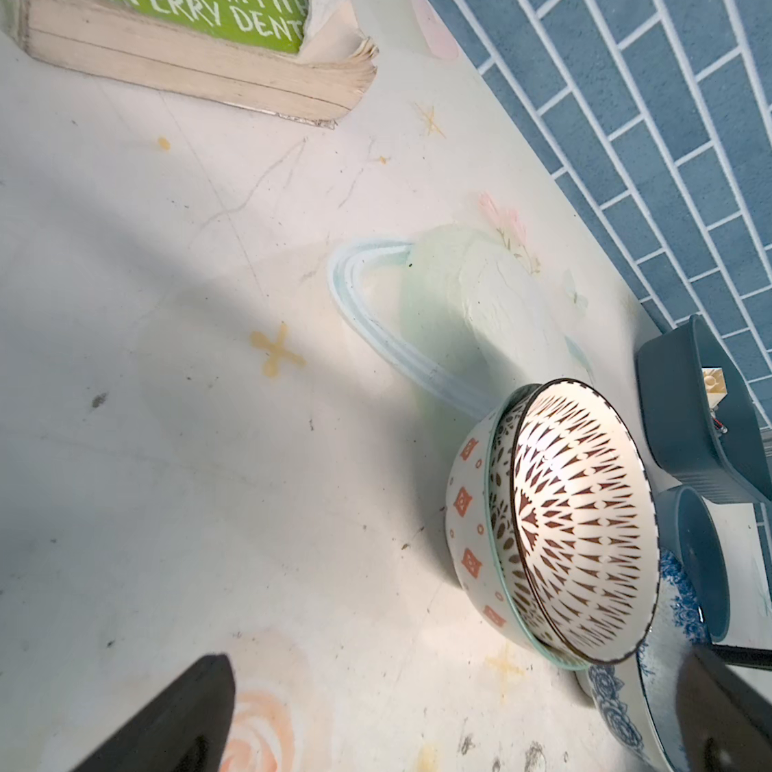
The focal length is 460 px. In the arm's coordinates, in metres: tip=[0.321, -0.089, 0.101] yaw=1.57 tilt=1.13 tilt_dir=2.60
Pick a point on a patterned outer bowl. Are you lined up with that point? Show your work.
Patterned outer bowl: at (583, 504)
Where the gripper would land if lowered vertically: (243, 644)
Gap right in the image ≈ 0.153 m
Gap up in the image ≈ 0.059 m
Image right, in the arm's axes = (cos(yaw), sin(yaw)) = (cos(1.57), sin(1.57)) = (0.001, 1.000)
Image up, in the arm's axes = (-sin(yaw), cos(yaw)) = (-1.000, 0.001)
Move = gap right × image right + gap up × image up = 0.153 × (0.001, 1.000) + 0.059 × (-1.000, 0.001) = (-0.059, 0.153) m
New position = tip + move = (0.321, -0.089) + (-0.059, 0.153) = (0.262, 0.064) m
Length of the move = √((-0.059)² + 0.153²) = 0.164 m
Lined up (within 0.02 m)? 0.164 ≥ 0.02, so no
